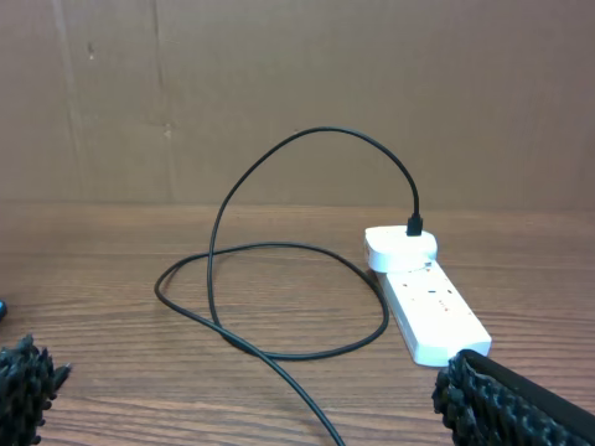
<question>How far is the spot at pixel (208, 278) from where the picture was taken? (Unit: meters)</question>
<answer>The camera is 0.433 m from the spot at pixel (208, 278).</answer>
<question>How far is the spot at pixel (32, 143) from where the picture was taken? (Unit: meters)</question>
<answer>The camera is 0.586 m from the spot at pixel (32, 143).</answer>
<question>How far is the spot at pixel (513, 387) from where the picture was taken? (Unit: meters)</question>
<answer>The camera is 0.079 m from the spot at pixel (513, 387).</answer>
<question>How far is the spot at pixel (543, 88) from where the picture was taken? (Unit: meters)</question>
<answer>The camera is 0.573 m from the spot at pixel (543, 88).</answer>
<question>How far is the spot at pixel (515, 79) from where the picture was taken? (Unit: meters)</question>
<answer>The camera is 0.567 m from the spot at pixel (515, 79).</answer>
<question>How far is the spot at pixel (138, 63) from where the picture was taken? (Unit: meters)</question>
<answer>The camera is 0.544 m from the spot at pixel (138, 63).</answer>
